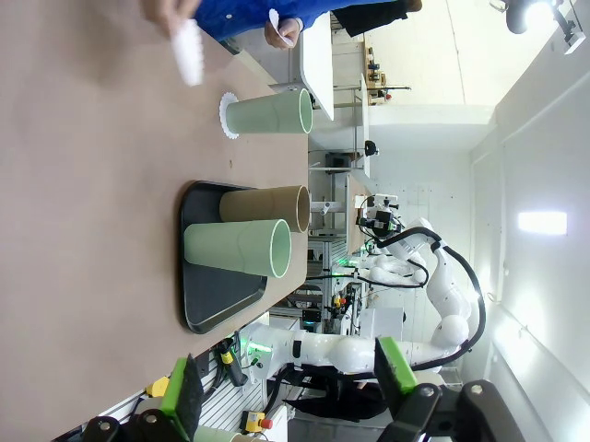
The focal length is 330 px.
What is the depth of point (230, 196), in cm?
60.3
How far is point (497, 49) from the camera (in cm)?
326.7
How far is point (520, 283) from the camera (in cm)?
302.8
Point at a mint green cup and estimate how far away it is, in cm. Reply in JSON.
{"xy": [254, 248], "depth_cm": 43.8}
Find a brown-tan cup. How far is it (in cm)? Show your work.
Location: (279, 203)
Edge pixels: (219, 209), (309, 209)
Span in the image = 309 - 219 = 90 px
True span ≈ 16.4 cm
Depth = focal length × true span / span in the image = 330 × 16.4 / 90 = 60.1 cm
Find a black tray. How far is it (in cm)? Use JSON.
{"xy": [214, 294], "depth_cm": 60.6}
